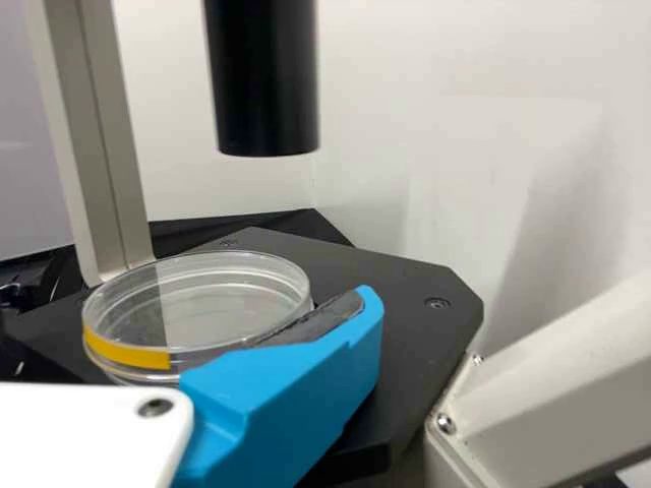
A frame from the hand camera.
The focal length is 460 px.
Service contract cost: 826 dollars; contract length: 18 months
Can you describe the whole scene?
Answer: A clear round dish with a yellow strip on its side rests on a black platform, and a blue gripper jaw reaches in beside it. A black cylinder hangs down from above, and a pale upright post stands at the left. The background is mostly plain white, with a pale angled bar at the lower right.
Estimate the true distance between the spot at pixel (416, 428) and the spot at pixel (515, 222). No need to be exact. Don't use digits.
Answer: thirty centimetres
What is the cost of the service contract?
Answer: 826 dollars
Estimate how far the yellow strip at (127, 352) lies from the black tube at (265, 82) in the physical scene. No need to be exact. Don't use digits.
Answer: eleven centimetres
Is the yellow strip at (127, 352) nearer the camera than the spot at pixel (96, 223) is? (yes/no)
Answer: yes
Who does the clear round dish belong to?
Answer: The photo doesn't show who owns the dish.
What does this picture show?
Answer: A blue gripper is next to a clear round dish on a black platform, with a black cylinder hanging above.
